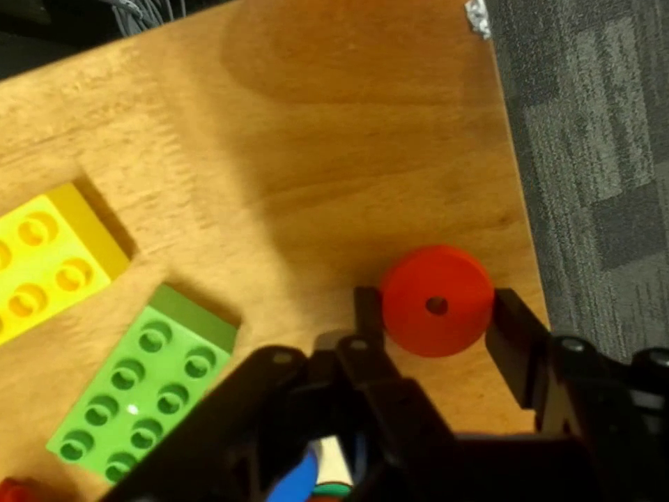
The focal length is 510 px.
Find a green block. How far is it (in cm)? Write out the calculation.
Location: (139, 390)
Opposite edges: (87, 471), (204, 309)
Size in the image = sqrt((204 - 87)^2 + (471 - 309)^2) = 200 px
Physical size ≈ 6.6 cm
Distance = focal length * physical size / size in the image = 510 * 6.6 / 200 = 16.8 cm
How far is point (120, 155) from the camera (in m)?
0.16
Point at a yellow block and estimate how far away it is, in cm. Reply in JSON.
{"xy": [7, 279], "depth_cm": 14.8}
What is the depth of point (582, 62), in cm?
103.0
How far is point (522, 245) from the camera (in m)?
0.18
